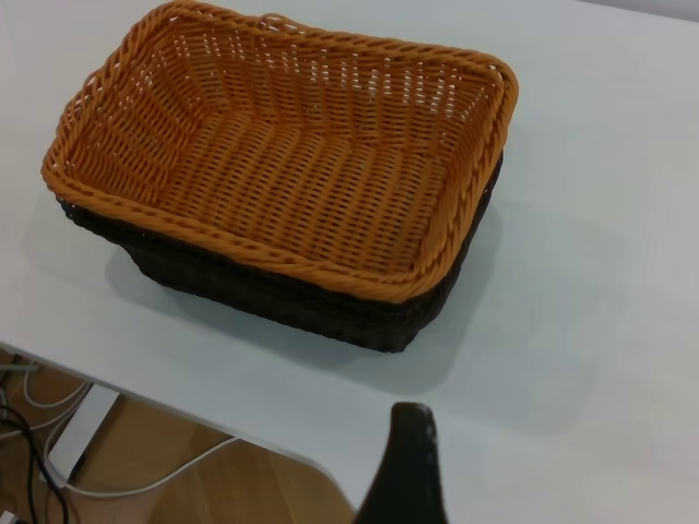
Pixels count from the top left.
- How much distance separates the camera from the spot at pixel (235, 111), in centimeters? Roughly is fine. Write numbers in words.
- sixty-one centimetres
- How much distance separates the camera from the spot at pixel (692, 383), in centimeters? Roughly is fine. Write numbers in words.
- forty-eight centimetres
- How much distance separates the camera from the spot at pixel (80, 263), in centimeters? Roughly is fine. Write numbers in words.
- sixty centimetres
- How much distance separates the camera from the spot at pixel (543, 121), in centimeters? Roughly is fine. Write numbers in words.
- sixty-three centimetres
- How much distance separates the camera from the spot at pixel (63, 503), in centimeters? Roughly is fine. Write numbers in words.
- one hundred thirty-one centimetres
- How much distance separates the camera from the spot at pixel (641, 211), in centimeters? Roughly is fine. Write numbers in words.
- fifty-six centimetres
